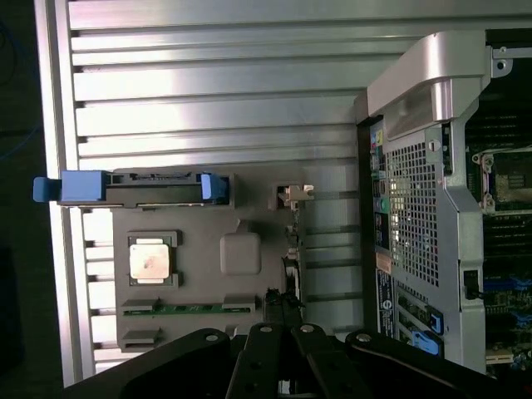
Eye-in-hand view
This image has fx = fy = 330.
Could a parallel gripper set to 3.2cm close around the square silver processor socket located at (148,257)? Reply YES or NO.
NO

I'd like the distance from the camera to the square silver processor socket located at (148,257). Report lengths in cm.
~35.5cm

